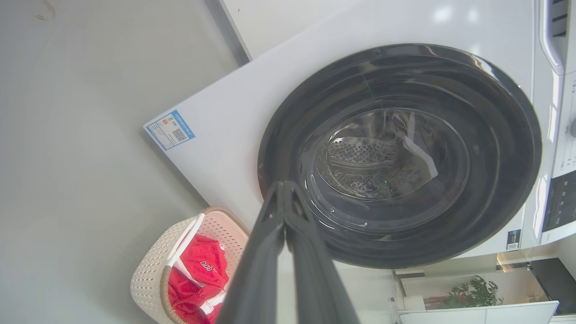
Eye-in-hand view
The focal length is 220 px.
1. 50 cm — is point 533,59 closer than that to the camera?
Yes.
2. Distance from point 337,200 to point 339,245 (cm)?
10.0
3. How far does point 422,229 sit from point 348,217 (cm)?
14.6
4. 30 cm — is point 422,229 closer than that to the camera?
No.
